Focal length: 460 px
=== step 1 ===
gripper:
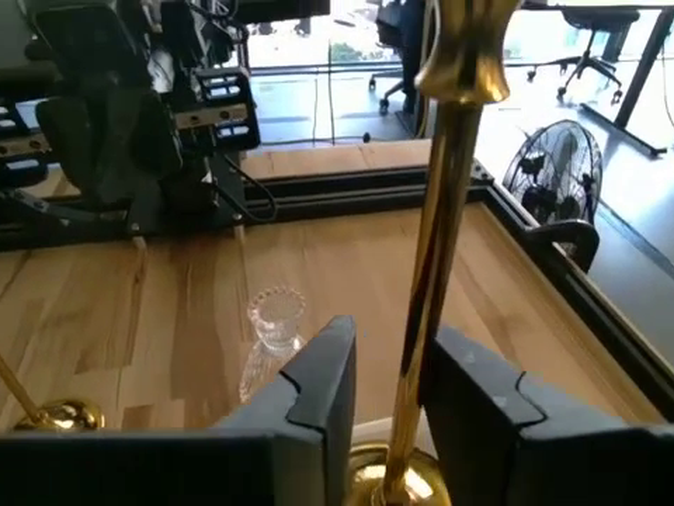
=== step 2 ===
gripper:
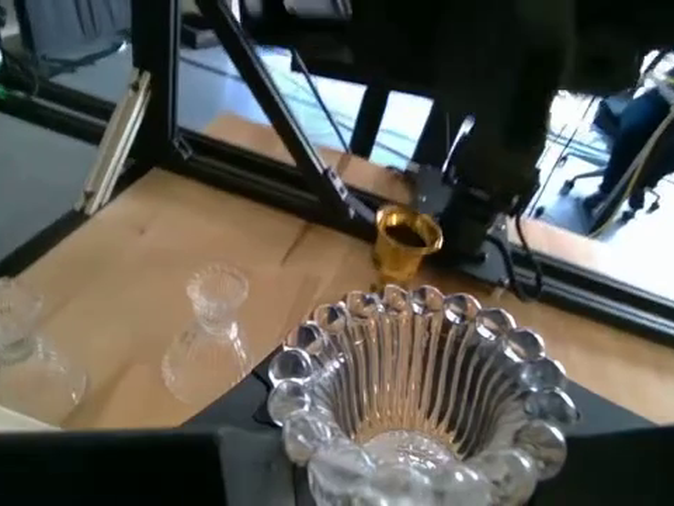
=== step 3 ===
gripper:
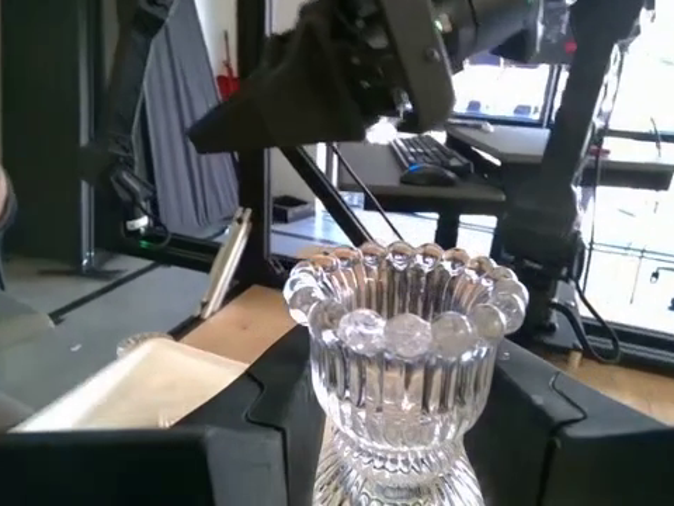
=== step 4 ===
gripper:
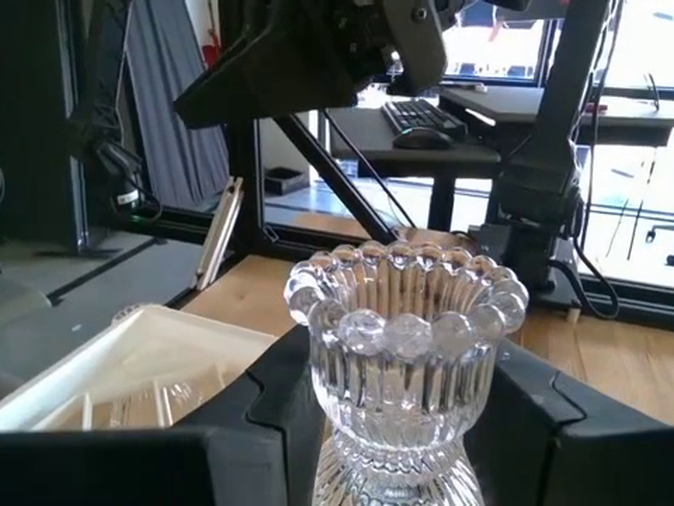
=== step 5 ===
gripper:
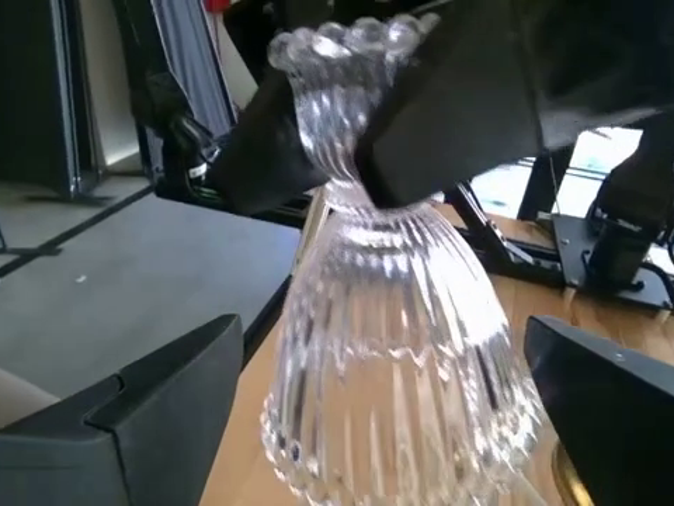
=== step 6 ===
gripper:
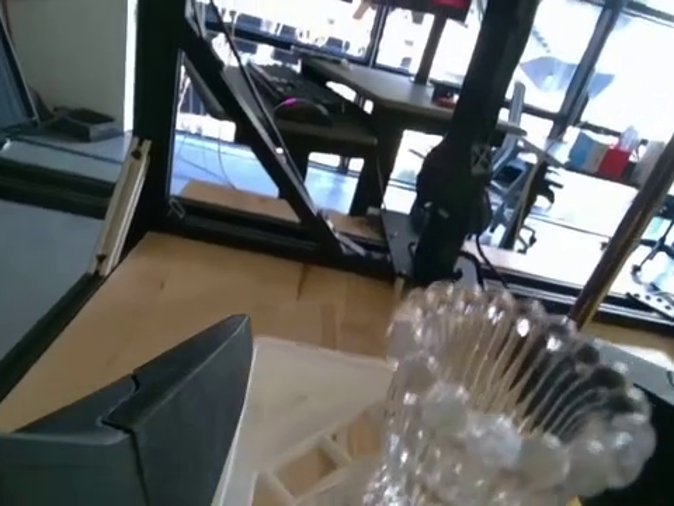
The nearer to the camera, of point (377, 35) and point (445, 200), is point (445, 200).
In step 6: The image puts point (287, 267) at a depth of 0.54 m.
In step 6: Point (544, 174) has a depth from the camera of 2.55 m.
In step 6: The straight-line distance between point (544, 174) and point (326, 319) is 2.45 m.
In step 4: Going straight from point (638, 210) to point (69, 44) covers 3.54 m.
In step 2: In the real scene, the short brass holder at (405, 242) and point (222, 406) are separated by 0.16 m, point to point.
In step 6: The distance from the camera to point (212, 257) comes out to 0.52 m.
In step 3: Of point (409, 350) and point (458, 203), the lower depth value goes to point (409, 350).
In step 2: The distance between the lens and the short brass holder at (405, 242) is 0.22 m.
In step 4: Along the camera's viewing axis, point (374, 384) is 0.07 m out.
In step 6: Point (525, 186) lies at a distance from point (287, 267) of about 2.40 m.
